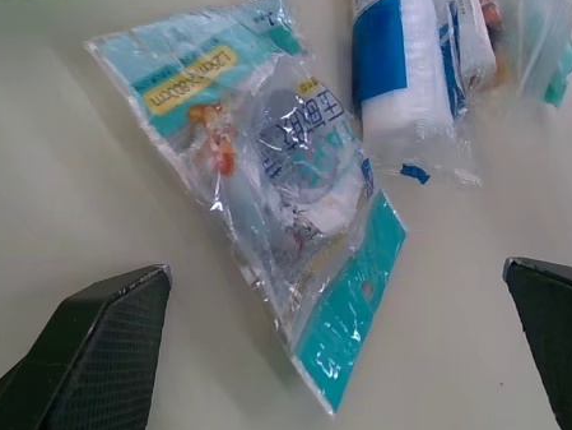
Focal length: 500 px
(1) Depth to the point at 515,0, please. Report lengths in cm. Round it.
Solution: 26
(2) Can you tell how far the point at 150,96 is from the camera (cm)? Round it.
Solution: 10
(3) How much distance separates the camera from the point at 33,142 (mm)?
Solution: 100
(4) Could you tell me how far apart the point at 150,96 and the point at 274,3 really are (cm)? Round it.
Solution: 6
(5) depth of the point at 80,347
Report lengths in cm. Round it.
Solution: 6
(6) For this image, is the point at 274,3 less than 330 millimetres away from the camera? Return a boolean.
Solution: True
